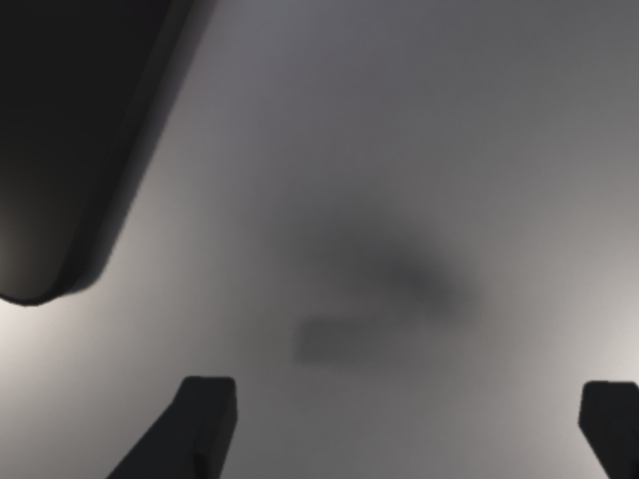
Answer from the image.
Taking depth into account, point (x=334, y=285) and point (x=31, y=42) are 8.0cm apart.
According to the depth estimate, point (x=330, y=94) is 12.6cm from the camera.
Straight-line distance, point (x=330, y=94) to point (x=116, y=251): 5.9cm.
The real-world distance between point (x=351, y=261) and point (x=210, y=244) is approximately 3.2cm.
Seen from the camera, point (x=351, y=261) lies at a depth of 13.1cm.
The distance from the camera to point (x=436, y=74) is 12.5cm.
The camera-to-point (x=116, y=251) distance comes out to 13.2cm.
